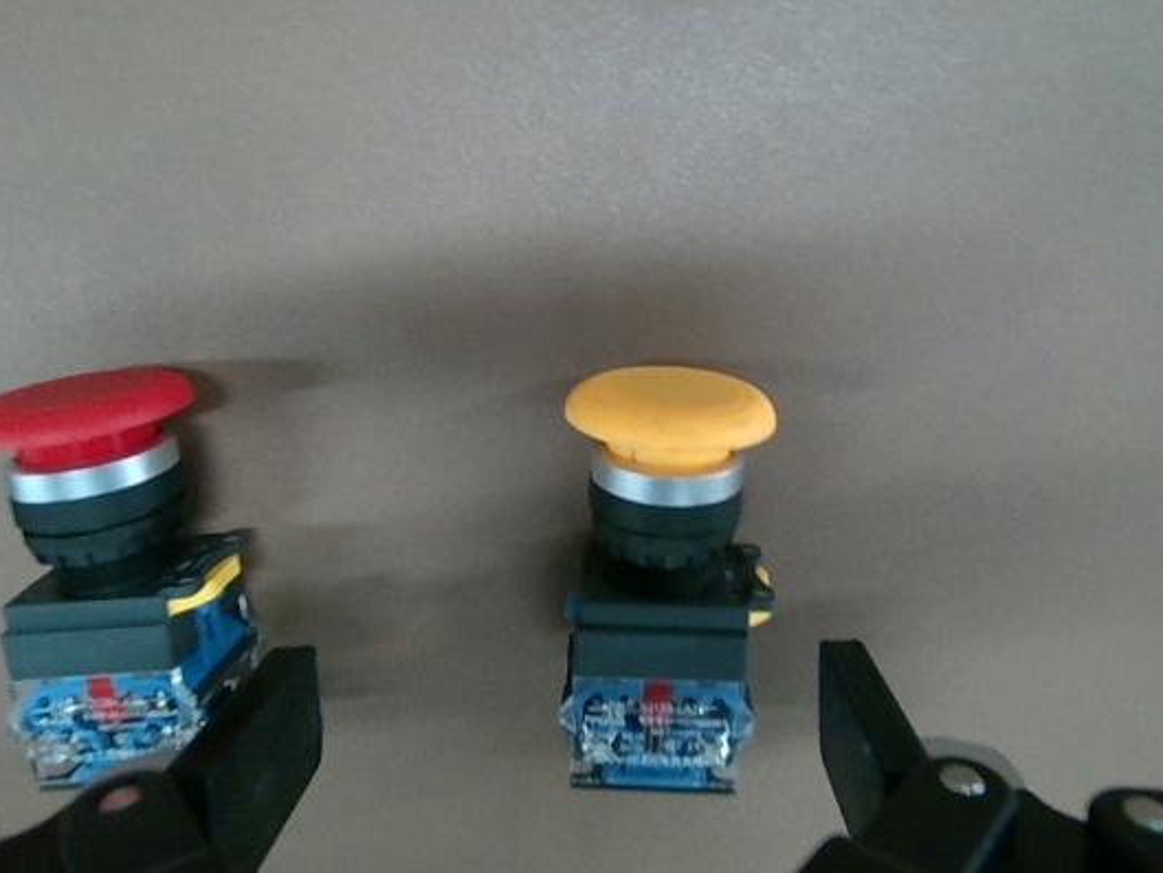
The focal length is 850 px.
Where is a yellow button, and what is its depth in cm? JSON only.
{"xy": [667, 421], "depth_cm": 15.7}
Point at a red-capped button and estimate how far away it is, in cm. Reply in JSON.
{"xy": [100, 416], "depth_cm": 15.9}
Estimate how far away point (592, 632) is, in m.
0.16
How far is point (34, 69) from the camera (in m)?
0.17
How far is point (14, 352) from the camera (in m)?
0.18
